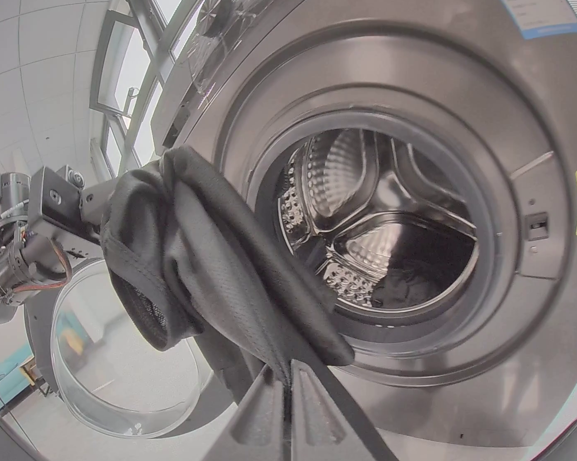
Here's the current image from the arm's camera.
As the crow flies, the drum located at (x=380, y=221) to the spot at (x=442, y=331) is 13 inches.
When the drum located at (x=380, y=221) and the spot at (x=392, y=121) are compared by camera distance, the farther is the drum located at (x=380, y=221).
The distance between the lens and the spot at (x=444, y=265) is 15 inches.
